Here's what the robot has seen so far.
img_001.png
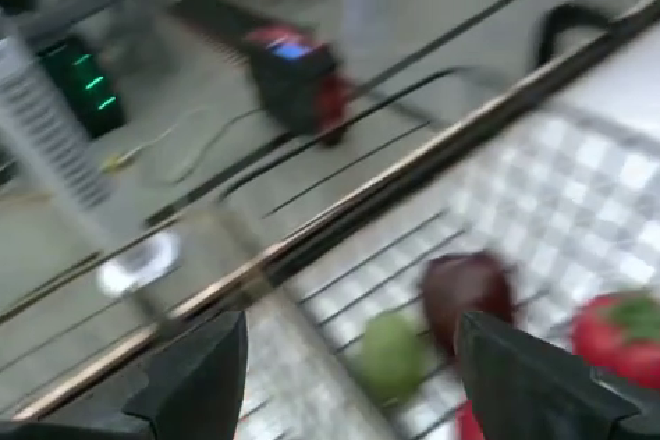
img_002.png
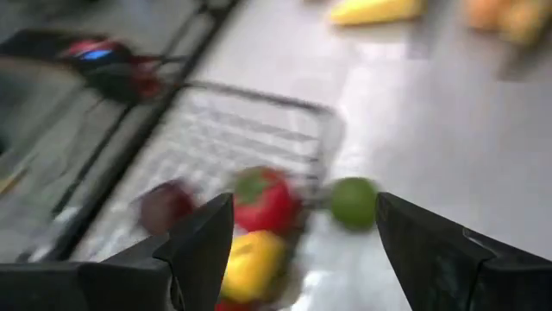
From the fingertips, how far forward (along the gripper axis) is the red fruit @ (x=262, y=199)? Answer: 4.6 in
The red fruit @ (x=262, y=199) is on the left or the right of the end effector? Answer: left
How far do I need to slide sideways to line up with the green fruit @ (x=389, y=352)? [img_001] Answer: 1.6 in right
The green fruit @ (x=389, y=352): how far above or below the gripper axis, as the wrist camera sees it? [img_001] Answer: 4.1 in down
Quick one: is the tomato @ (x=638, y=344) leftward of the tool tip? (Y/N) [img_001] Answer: N
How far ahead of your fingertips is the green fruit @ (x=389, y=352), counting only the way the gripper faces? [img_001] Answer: 6.1 in
